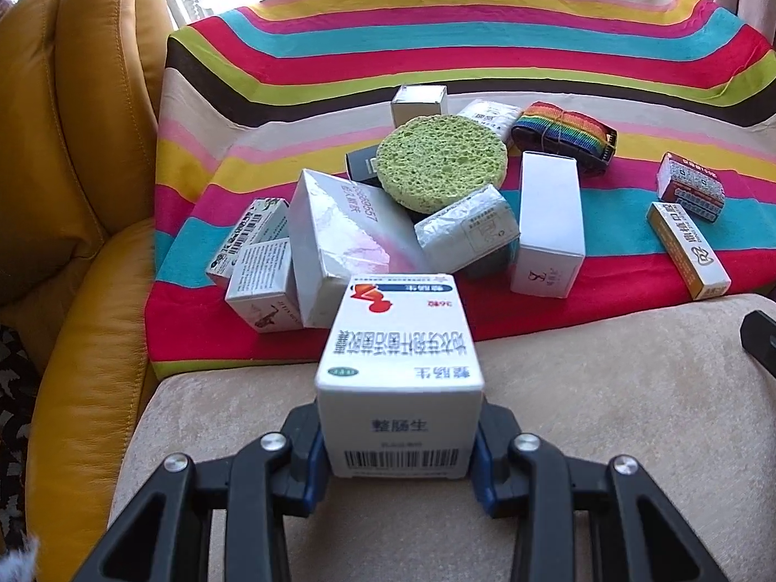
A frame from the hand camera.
The side of the image the white medicine carton @ (401, 383) must move toward to reach the striped cloth @ (272, 89) is the left.
the on-screen vertical direction for getting the white medicine carton @ (401, 383) to the beige seat cushion @ (397, 535) is down
Pushing the black box @ (361, 161) to the striped cloth @ (272, 89) moves it, in depth from the camera, farther
Pushing the beige seat cushion @ (397, 535) to the striped cloth @ (272, 89) moves it, in depth from the camera, farther
Since the beige seat cushion @ (397, 535) won't move, the striped cloth @ (272, 89) must go to the right in the image to meet it.
Sliding the striped cloth @ (272, 89) over to the white medicine carton @ (401, 383) would move it in the image in this vertical direction: down.
